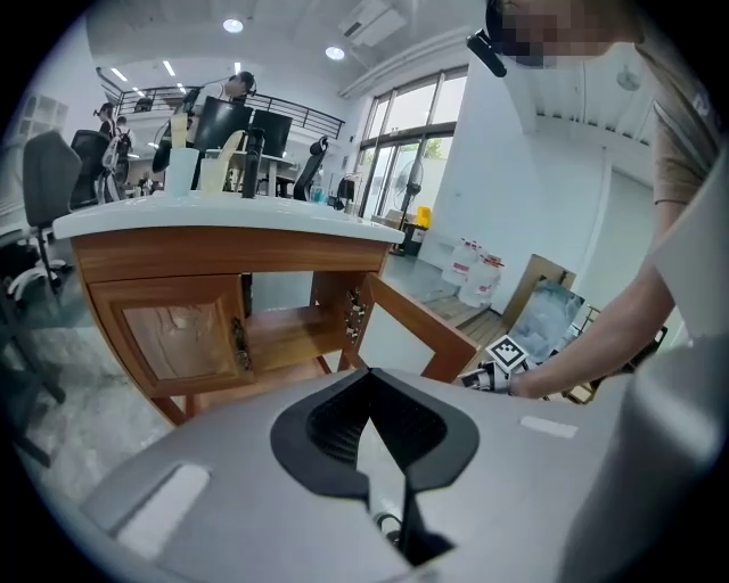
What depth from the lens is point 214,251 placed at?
0.187 metres

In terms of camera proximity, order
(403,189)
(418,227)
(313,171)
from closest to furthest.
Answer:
(313,171) → (418,227) → (403,189)

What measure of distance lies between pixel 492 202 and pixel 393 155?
9.481 feet

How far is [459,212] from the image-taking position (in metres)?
2.347

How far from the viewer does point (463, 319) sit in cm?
133.8

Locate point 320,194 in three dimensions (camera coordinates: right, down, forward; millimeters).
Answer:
(-1332, -2695, 4474)

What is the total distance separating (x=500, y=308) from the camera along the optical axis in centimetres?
197.5

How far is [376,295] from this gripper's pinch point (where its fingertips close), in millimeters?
268

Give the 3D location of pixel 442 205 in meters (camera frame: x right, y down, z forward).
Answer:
(1.251, -1.371, 2.557)

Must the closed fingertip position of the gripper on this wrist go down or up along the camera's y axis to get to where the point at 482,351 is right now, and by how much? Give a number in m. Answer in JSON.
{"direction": "down", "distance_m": 0.440}

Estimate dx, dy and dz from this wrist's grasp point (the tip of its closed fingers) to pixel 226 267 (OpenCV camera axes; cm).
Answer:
(-21.2, -8.4, 9.7)

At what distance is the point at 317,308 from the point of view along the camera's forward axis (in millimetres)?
629

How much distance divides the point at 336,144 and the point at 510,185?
5509 millimetres

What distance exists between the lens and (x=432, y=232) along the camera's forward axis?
8.672 ft

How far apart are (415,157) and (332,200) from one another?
9.375 ft

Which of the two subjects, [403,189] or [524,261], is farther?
[403,189]

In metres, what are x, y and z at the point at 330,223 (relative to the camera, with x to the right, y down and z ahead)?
(-0.057, -0.101, 0.258)

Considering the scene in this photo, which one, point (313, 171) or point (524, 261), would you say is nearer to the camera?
point (313, 171)

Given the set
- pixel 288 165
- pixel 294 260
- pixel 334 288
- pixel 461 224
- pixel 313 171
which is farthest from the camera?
pixel 461 224

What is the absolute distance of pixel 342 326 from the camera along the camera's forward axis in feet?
1.705

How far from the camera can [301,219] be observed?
22.8 cm

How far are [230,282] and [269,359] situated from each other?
24.9 centimetres

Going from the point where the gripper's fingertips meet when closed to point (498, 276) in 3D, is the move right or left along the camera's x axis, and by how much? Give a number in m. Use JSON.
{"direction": "right", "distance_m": 1.458}

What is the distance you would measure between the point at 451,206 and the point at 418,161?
5.174ft

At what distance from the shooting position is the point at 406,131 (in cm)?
312.5

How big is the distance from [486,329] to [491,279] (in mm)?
519

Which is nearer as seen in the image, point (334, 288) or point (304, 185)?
point (334, 288)
